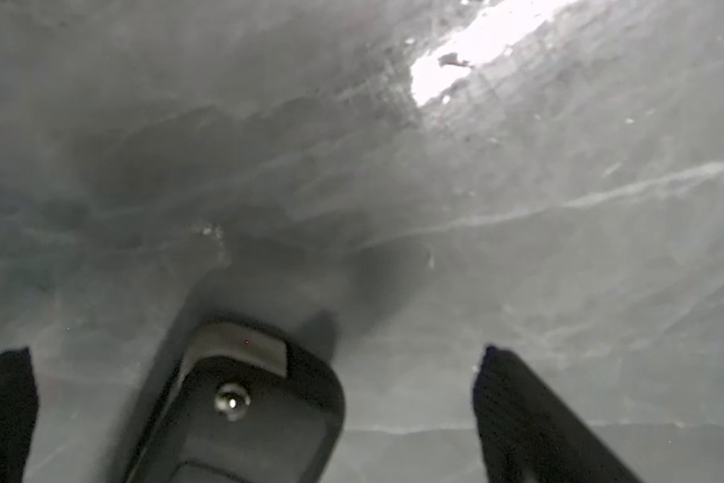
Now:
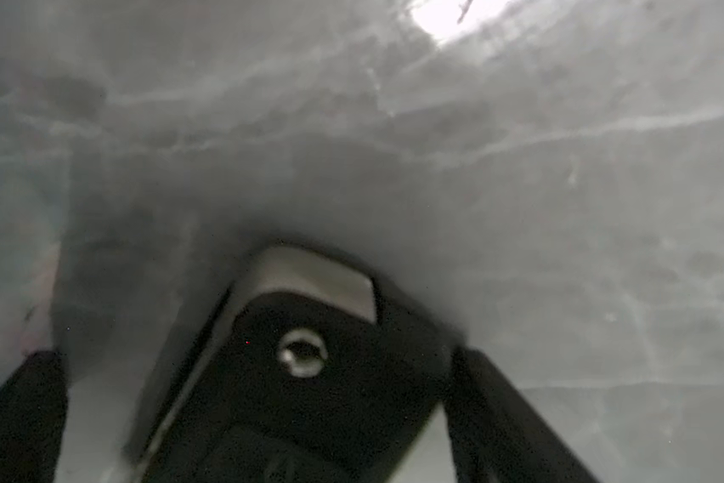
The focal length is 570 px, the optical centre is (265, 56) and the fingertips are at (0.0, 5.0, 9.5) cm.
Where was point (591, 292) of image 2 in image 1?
[458, 350]
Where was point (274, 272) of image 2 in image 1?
[212, 342]
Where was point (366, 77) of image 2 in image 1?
[276, 194]
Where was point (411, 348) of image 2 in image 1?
[315, 398]
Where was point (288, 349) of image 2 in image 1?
[222, 400]
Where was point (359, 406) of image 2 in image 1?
[278, 445]
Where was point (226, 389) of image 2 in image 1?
[175, 435]
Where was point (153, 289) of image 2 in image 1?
[123, 361]
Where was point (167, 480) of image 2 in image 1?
out of view
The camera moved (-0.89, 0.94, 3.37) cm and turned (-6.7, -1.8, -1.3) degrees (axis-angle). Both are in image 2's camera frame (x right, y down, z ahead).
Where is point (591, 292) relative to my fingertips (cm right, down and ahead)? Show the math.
Match in image 1: (458, 350)
Lens distortion: small
With the camera's turn undone = (458, 350) rotated by (6.7, 1.8, 1.3) degrees = (462, 277)
Disparity in x = 462 - 591 = -129 px
Pixels from centre = 462 - 265 = 197 px
Depth = (focal length * move right - pixels from centre * move ahead) / disparity = (570 * (-0.89) - 197 * 3.37) / (-129) = (-507.3 - 663.89) / (-129) = -1171.19 / (-129) = 9.1 cm
Right of the camera ~ 5.2 cm
Down from the camera ~ 3.5 cm
From the fingertips = (right, down, depth) - fingertips = (5.2, 3.5, 9.1) - (0.0, 5.0, 9.5) = (5.2, -1.5, -0.4) cm
Between the fingers? no
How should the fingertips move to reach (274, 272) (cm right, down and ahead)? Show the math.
Match in image 1: (212, 342)
Lens distortion: small
With the camera's turn undone = (212, 342) rotated by (6.7, 1.8, 1.3) degrees = (227, 261)
Disparity in x = 227 - 274 = -47 px
Pixels from centre = 227 - 265 = -38 px
Depth = (focal length * move right - pixels from centre * move ahead) / disparity = (570 * (-0.89) - (-38) * 3.37) / (-47) = (-507.3 - (-128.06)) / (-47) = -379.24 / (-47) = 8.1 cm
Right of the camera ~ 0.1 cm
Down from the camera ~ 2.9 cm
From the fingertips = (right, down, depth) - fingertips = (0.1, 2.9, 8.1) - (0.0, 5.0, 9.5) = (0.1, -2.1, -1.4) cm
Between the fingers? no
